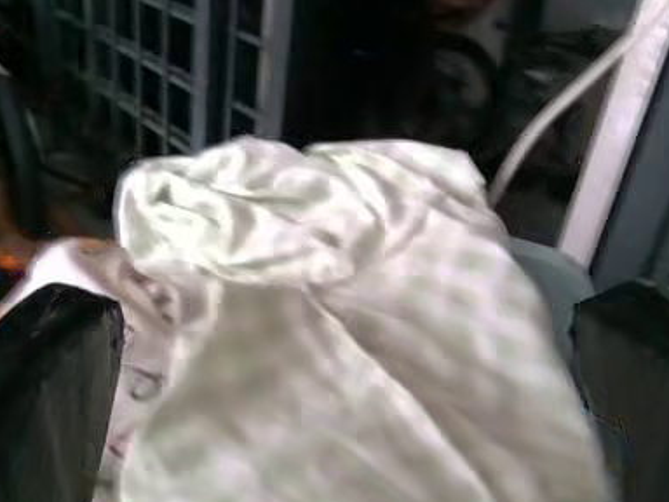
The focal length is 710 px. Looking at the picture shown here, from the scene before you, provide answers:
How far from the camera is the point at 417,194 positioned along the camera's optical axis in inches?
16.98

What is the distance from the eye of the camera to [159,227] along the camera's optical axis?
1.535ft

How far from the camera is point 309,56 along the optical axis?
104.3cm

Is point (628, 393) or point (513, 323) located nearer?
point (628, 393)

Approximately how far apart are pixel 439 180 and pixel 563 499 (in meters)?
0.21

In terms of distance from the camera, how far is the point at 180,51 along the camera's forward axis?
117.1cm

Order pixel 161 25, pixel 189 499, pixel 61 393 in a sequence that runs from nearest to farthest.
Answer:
pixel 61 393, pixel 189 499, pixel 161 25

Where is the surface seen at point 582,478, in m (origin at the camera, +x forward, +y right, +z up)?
(0.305, 0.106, -0.097)

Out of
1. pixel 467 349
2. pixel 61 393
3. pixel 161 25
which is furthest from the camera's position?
pixel 161 25

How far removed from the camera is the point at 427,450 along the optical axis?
0.28 metres

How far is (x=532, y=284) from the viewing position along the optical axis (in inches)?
14.59

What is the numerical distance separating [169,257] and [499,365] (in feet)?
0.73

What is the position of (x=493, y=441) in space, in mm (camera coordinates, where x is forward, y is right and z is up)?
(299, 67, -80)

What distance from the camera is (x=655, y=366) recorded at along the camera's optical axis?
0.08 m

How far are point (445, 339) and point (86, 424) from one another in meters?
0.27

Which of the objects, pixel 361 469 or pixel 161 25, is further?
pixel 161 25

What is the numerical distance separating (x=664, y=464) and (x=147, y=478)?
21.2 cm

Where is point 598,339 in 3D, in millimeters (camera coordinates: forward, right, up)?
(100, 37, -12)

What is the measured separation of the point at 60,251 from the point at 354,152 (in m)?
0.20

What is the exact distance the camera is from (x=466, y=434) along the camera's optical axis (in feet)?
0.98

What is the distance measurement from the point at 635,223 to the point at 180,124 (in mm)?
777

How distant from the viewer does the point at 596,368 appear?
0.10m

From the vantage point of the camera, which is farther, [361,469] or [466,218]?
[466,218]
